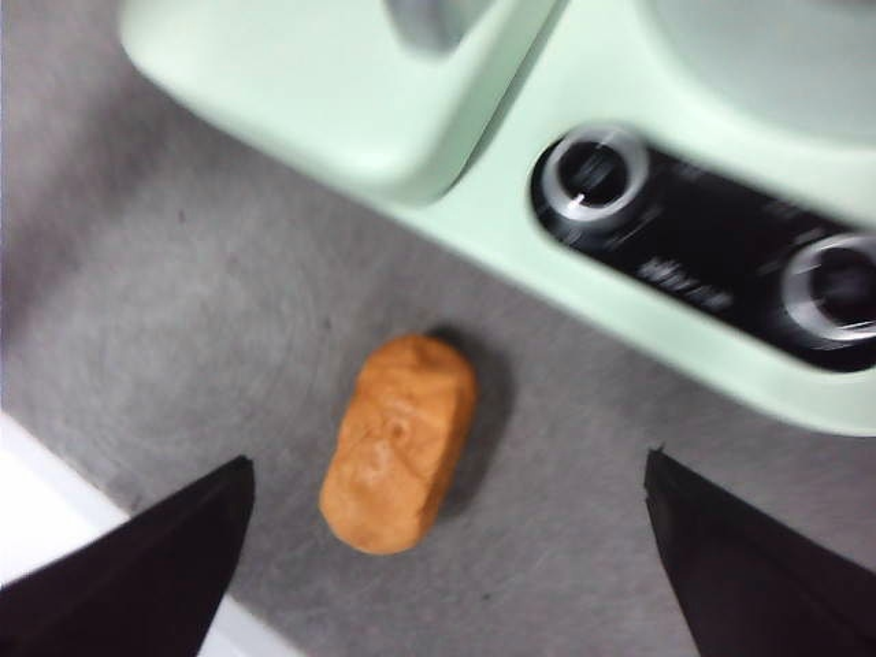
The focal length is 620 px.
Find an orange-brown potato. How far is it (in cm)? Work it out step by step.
Position in the image: (405, 423)
Edge pixels: (361, 550), (435, 340)
Size in the image = √((435 − 361)² + (550 − 340)²) = 223 px
Real size ≈ 9.1 cm
Depth = focal length × real size ÷ size in the image = 620 × 9.1 ÷ 223 = 25.3 cm
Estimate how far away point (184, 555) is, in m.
0.095
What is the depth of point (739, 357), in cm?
21.0
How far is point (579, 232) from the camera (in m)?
0.226
